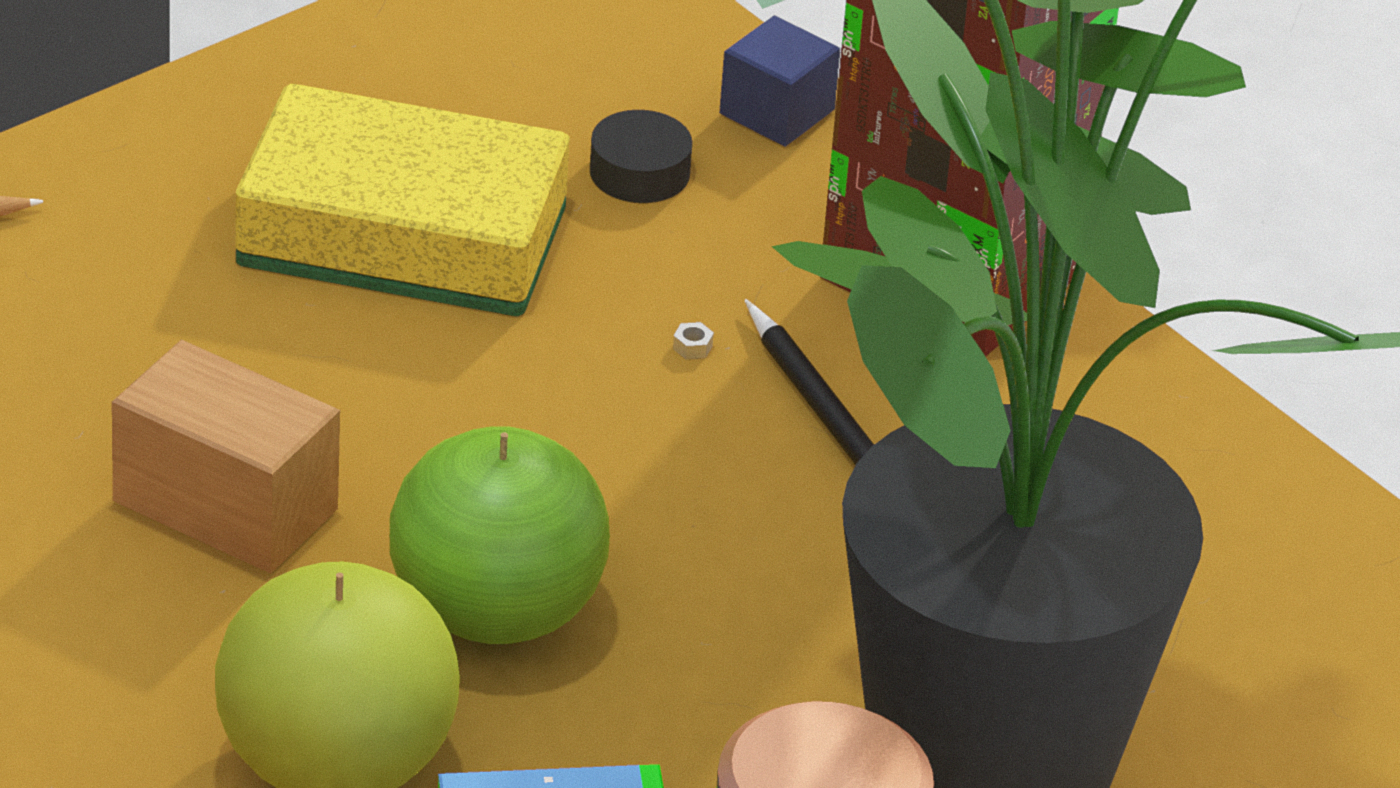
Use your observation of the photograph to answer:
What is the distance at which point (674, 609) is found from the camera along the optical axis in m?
1.911

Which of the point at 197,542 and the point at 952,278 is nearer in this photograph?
the point at 952,278

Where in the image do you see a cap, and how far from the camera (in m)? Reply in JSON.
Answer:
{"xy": [640, 156], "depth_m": 2.082}

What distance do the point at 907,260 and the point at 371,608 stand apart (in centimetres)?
21.3

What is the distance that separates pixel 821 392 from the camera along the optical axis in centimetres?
199.1

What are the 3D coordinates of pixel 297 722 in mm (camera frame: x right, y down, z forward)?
(-130, 106, 1780)

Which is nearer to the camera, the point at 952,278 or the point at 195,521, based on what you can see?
the point at 952,278

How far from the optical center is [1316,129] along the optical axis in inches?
128.84

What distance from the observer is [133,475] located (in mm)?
1921

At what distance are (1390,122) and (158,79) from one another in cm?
131.2

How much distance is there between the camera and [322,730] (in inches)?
70.08

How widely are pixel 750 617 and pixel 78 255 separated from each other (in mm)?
309

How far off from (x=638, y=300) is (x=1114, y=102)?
50.27 inches

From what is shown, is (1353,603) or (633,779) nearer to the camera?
(633,779)

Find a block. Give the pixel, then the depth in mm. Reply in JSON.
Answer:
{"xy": [225, 455], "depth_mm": 1889}

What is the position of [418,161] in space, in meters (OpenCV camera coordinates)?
(-0.104, -0.086, 2.040)

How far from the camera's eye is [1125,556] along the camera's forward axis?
178.4 centimetres

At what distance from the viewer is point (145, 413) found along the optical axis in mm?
1901

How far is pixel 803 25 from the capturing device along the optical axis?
3.322m
